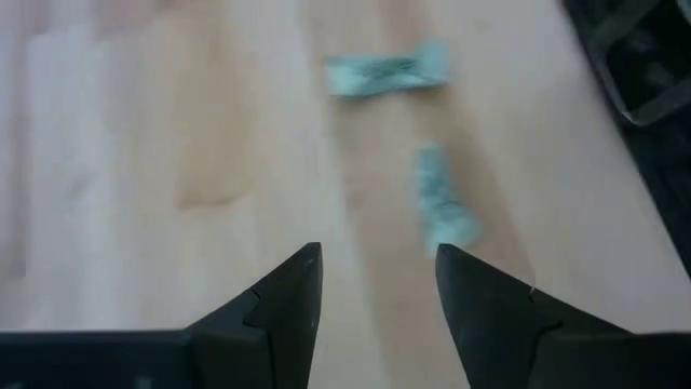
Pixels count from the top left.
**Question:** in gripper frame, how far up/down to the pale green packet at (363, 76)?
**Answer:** up: 2.1 inches

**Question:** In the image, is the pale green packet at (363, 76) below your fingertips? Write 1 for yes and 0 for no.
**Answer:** 0

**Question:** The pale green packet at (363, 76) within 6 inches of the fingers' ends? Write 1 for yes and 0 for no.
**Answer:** 1

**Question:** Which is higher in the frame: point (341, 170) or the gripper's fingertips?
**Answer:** point (341, 170)

